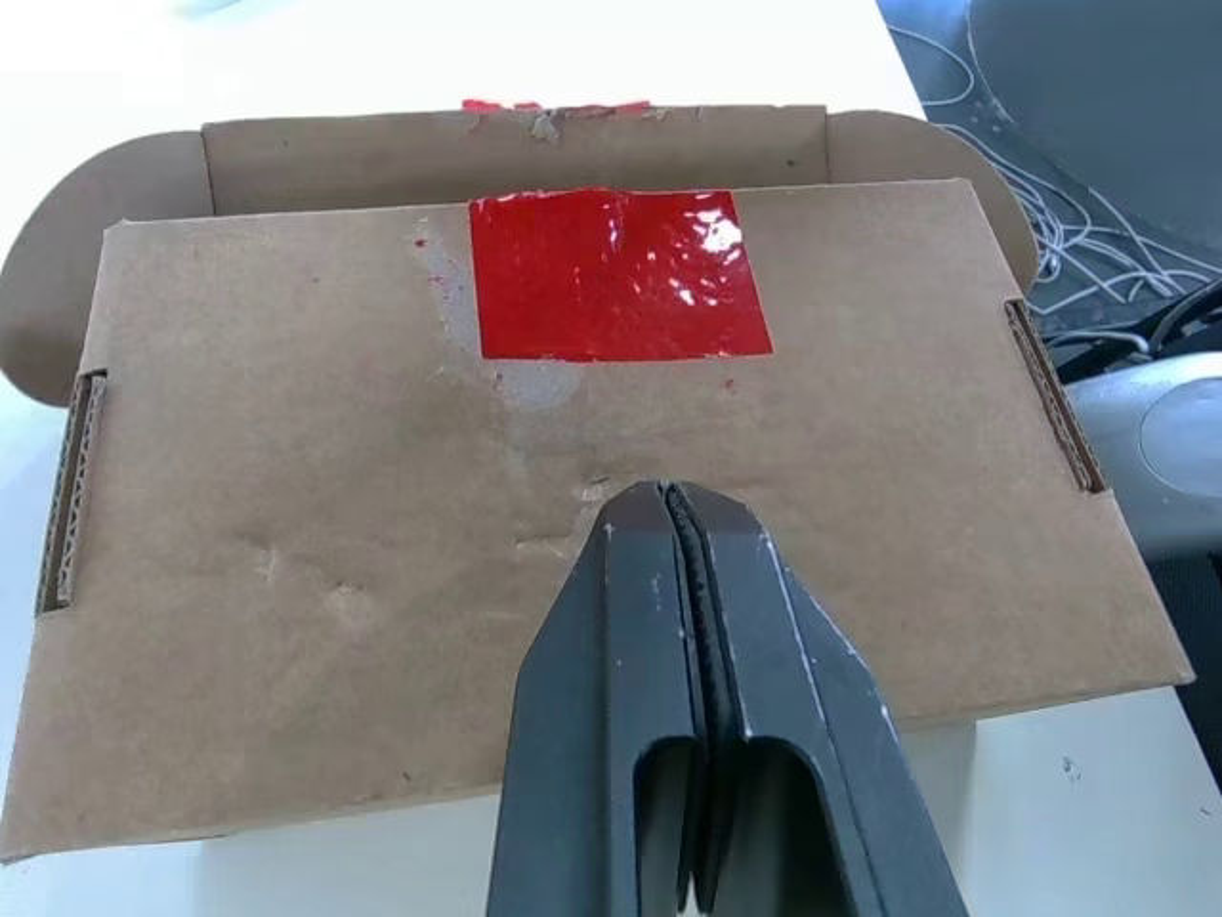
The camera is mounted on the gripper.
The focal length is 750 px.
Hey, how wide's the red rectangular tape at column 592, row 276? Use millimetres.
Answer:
Around 41 mm across.
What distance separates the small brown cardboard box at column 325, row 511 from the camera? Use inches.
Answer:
I'd estimate 3.6 in.
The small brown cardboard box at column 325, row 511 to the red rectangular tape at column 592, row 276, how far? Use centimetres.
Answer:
roughly 5.0 cm
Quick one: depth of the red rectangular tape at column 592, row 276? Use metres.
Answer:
About 0.111 m.
